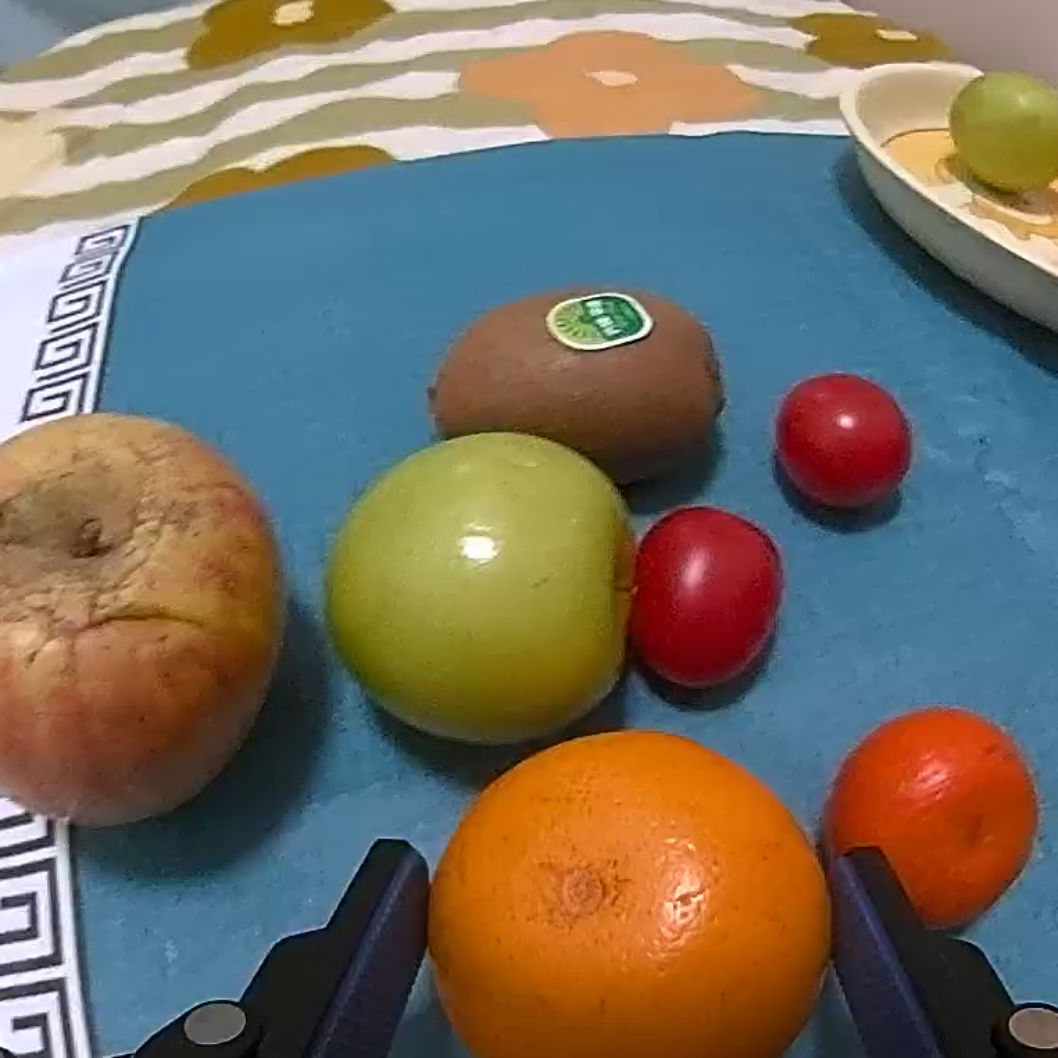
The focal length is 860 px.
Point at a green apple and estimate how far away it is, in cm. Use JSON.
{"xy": [478, 571], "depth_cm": 12.6}
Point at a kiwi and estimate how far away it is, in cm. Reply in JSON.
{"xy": [639, 403], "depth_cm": 17.0}
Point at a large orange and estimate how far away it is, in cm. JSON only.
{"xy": [624, 910], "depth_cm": 10.0}
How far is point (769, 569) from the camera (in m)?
0.160
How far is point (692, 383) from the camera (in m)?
0.175
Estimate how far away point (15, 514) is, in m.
0.107
